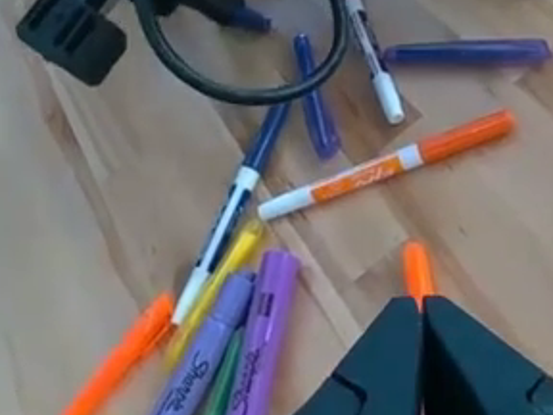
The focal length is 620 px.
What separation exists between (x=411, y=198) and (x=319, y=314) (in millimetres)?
71

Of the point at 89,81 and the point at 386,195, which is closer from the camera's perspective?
the point at 386,195

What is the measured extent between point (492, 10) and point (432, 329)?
27.7 cm

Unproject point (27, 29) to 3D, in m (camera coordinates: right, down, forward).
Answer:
(-0.126, -0.091, 0.341)

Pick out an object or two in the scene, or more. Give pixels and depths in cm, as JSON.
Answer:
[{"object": "orange marker", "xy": [392, 170], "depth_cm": 30.4}]

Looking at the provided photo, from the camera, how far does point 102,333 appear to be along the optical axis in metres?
0.355

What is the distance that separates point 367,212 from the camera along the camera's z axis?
30.6 cm

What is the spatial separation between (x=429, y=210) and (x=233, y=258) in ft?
0.339

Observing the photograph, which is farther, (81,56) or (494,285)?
(81,56)

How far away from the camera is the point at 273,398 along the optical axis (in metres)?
0.290

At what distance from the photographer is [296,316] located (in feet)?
0.990

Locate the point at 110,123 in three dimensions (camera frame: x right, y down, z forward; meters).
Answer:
(-0.106, -0.054, 0.425)

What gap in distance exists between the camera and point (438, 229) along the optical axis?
0.284m

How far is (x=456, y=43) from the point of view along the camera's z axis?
313 mm

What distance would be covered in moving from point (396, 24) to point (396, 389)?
30.8cm

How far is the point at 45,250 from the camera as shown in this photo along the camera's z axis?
1.325 ft

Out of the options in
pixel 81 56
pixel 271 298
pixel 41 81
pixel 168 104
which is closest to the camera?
pixel 271 298

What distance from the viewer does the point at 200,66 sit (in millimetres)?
407
